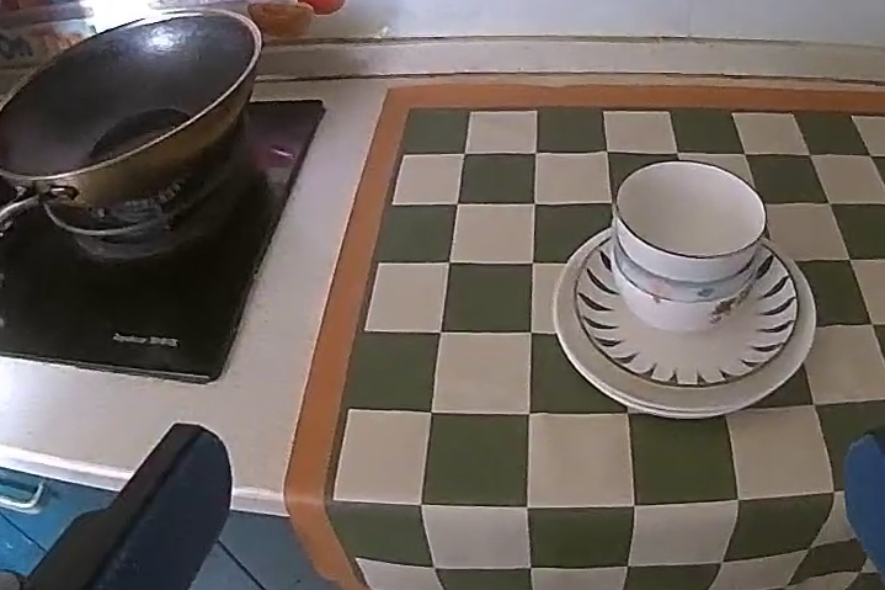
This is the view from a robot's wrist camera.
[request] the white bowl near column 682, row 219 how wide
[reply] Looks like 0.110 m.
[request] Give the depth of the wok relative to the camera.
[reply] Somewhere near 0.731 m.
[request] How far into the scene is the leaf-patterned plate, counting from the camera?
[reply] The camera is 0.544 m from the leaf-patterned plate.
